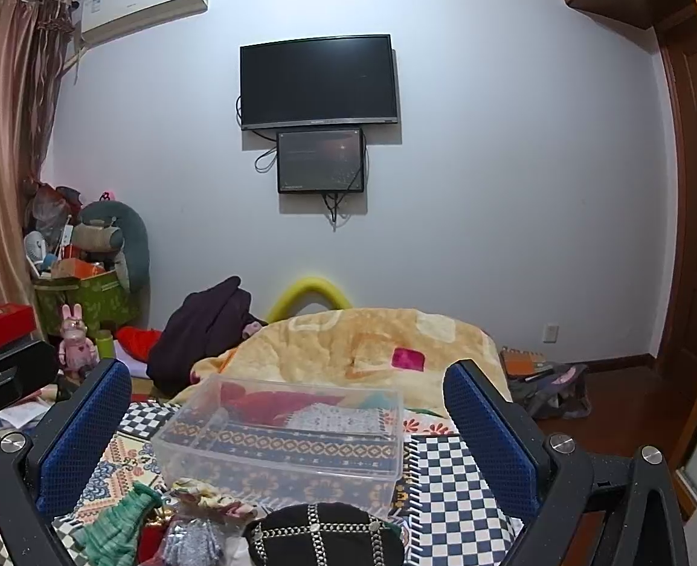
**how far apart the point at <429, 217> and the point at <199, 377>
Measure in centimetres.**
~127 cm.

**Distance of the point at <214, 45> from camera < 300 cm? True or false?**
True.

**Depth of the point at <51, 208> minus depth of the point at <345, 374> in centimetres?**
~67 cm.

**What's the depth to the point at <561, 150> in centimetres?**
~160 cm.

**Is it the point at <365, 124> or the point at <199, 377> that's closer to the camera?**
The point at <199, 377>.

